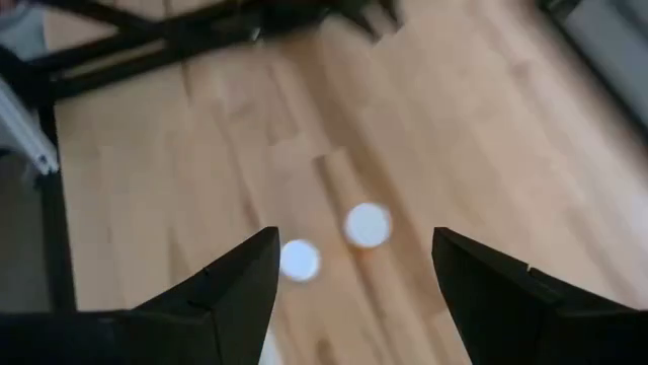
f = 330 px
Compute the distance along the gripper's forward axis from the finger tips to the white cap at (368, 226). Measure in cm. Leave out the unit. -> 20.4
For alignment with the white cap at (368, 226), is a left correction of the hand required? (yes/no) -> No.
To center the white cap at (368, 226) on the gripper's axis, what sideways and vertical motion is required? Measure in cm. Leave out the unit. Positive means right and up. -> (2.9, -10.4)
